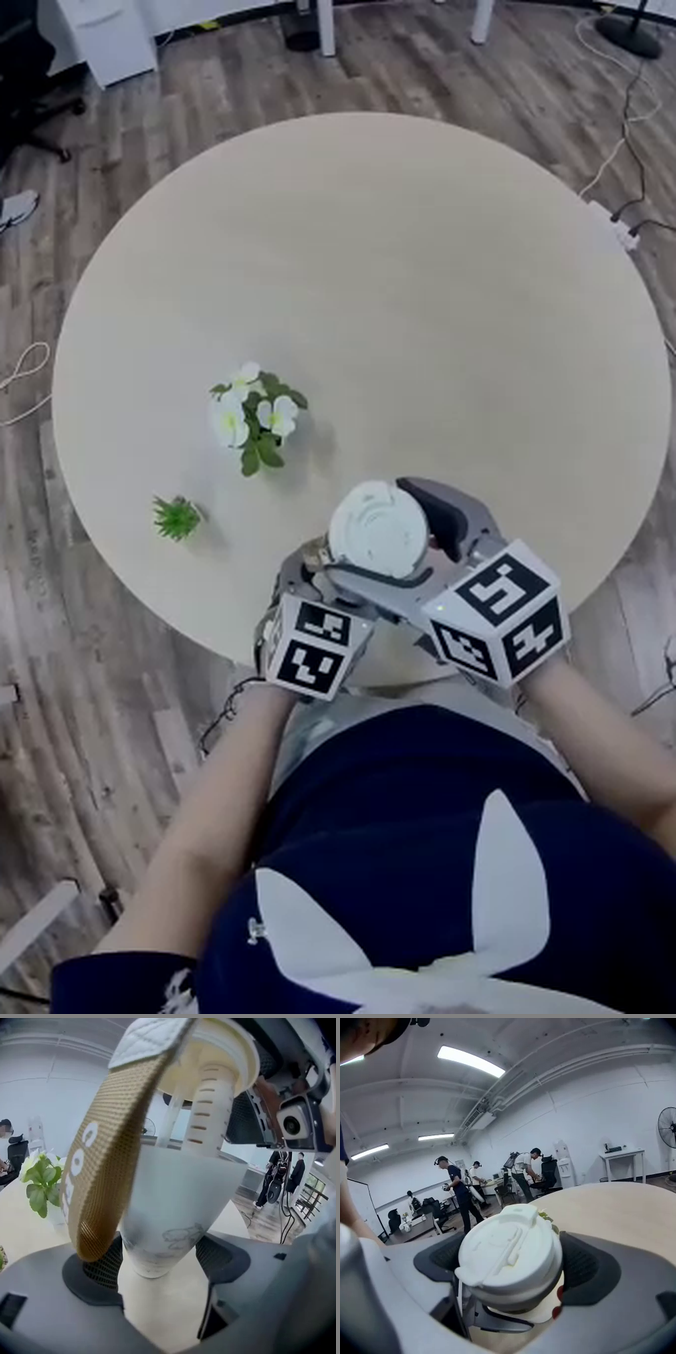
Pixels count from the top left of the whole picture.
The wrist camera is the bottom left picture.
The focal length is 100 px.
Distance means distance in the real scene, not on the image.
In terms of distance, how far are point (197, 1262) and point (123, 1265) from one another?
11.8 centimetres

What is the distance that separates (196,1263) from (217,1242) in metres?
0.124

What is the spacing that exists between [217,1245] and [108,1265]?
0.252 ft

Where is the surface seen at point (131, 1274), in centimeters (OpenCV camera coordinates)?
(-4.9, 12.7, 10.7)

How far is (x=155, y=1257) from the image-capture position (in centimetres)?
6.1

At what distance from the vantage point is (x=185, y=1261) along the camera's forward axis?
0.465 feet

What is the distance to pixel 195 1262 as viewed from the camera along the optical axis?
14.2cm

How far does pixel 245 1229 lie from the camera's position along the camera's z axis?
217 mm

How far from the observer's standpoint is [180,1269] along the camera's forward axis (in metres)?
0.130

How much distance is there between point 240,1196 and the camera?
2.378 metres

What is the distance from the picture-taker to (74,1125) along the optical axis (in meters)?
1.367

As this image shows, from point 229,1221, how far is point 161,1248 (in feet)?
0.861

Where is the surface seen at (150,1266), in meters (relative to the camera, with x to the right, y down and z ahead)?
(-0.014, 0.069, 0.071)

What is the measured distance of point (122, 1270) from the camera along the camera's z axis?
0.108m
